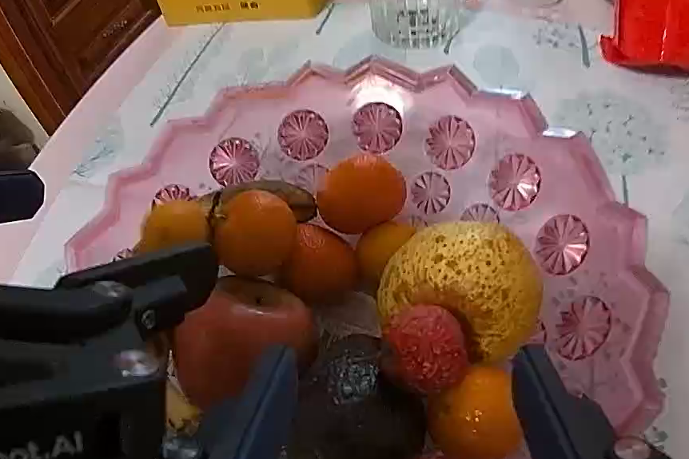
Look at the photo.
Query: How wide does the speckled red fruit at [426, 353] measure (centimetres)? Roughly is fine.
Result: Approximately 3 cm.
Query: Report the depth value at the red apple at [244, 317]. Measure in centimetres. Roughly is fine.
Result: Approximately 19 cm.
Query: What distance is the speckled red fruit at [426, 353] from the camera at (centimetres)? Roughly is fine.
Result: Approximately 17 cm.
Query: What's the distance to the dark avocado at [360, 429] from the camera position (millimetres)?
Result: Approximately 166 mm.
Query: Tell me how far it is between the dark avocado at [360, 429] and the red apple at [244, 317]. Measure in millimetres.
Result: Approximately 67 mm.
